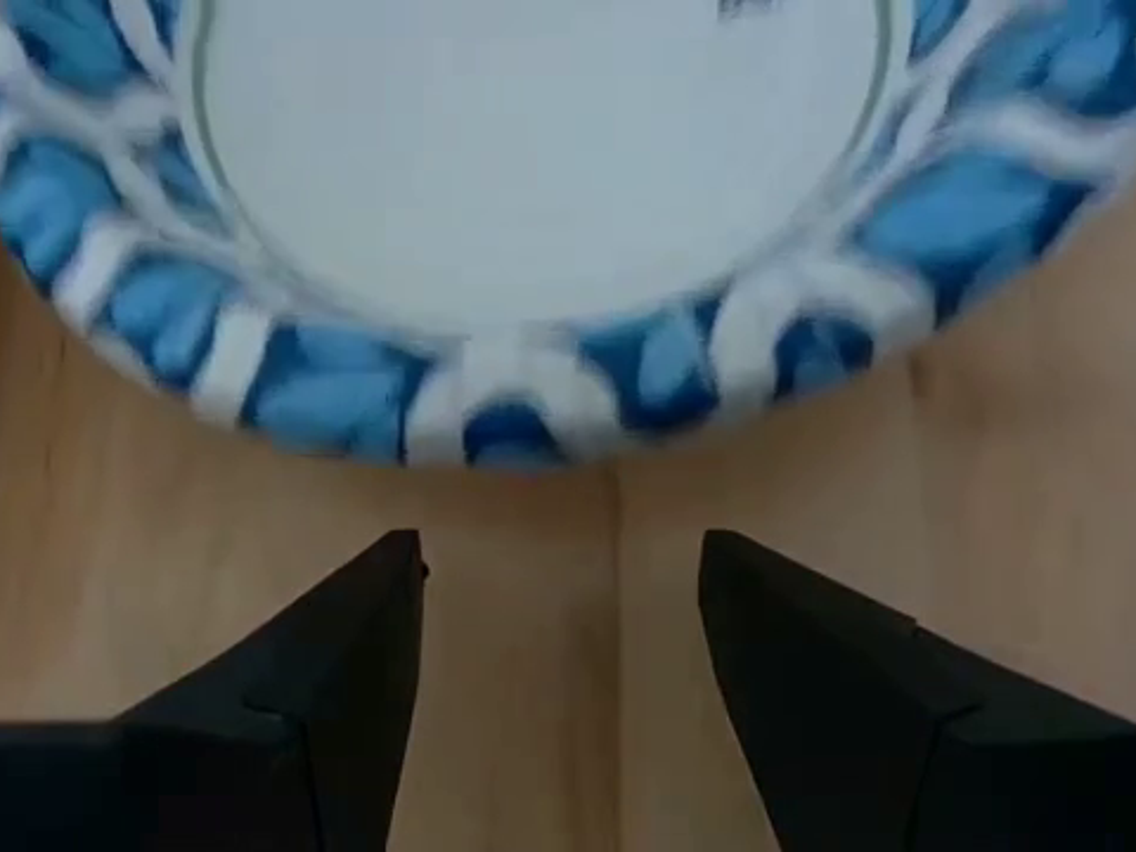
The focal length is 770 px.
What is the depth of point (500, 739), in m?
0.118
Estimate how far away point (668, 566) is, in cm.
12.1
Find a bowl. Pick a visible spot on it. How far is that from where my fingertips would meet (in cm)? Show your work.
Where the fingertips would meet: pixel (575, 568), depth ~ 11.0 cm
Bowl: pixel (469, 233), depth ~ 13.6 cm
Ahead = object depth - fingertip depth = 13.6 - 11.0 = 2.6 cm
Right of the fingertips ~ -1.6 cm
Down from the fingertips ~ -5.5 cm
Distance = sqrt(ahead**2 + right**2 + down**2) = sqrt(2.6**2 + (-1.6)**2 + (-5.5)**2) = 6.3 cm
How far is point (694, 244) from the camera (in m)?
0.131
